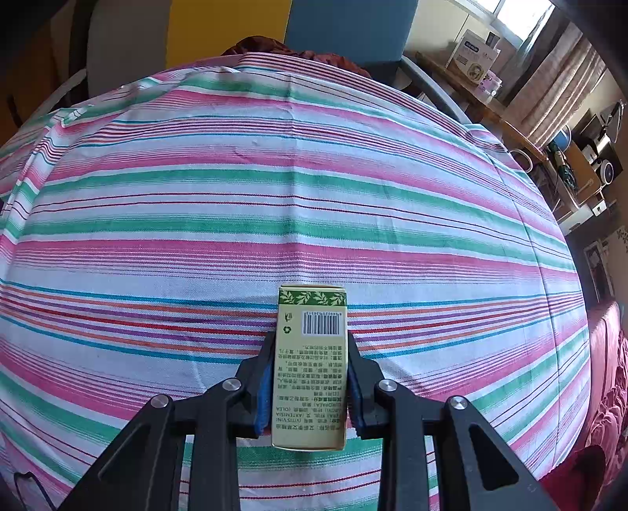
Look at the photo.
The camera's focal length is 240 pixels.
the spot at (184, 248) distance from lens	13.3 centimeters
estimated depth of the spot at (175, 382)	10.2 centimeters
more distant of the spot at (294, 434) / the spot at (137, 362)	The spot at (137, 362)
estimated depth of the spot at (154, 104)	16.5 centimeters
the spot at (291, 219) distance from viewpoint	15.6 centimeters
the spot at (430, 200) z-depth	19.6 centimeters
